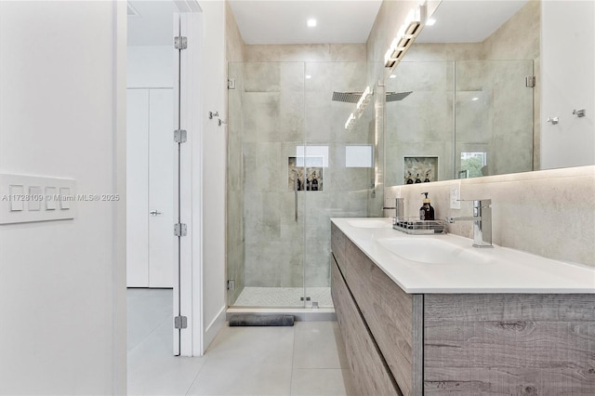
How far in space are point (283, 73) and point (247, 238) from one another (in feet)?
5.52

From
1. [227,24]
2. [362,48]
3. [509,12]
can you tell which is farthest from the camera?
[362,48]

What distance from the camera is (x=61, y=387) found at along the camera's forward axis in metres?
0.91

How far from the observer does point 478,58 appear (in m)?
1.43

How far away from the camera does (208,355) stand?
2.19m

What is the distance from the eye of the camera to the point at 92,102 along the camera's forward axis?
3.37ft

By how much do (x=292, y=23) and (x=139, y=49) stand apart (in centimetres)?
186

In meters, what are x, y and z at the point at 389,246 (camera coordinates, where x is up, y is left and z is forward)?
(-0.22, -0.41, 1.44)

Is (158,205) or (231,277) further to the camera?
(158,205)

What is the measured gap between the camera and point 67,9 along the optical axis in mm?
918

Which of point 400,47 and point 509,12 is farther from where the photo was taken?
point 400,47

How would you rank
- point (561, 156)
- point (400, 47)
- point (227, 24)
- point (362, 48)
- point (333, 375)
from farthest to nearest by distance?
point (362, 48) → point (227, 24) → point (400, 47) → point (333, 375) → point (561, 156)

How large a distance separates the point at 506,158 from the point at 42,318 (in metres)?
1.63

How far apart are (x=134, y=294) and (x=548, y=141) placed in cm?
383

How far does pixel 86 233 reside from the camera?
3.31 ft

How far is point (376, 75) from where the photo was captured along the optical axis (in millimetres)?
3080

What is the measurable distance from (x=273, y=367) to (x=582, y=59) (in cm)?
207

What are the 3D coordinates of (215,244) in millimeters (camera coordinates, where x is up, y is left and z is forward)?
(-366, 654, 2547)

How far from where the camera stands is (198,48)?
2.17m

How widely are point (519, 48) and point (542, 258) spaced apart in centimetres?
75

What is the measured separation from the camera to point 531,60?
111 cm

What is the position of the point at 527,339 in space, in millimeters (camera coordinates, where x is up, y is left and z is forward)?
(-306, -496, 691)

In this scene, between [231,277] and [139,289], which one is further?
[139,289]
